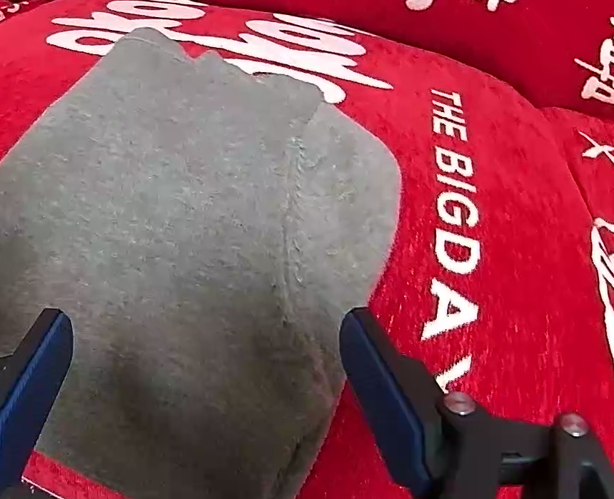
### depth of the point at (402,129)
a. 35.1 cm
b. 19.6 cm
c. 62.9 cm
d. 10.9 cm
a.

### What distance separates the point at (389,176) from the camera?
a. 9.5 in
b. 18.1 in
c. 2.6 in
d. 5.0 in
a.

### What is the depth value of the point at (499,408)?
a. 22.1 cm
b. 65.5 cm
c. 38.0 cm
a.

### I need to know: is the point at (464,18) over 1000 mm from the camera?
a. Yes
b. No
b.

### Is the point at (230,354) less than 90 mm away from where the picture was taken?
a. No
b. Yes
a.

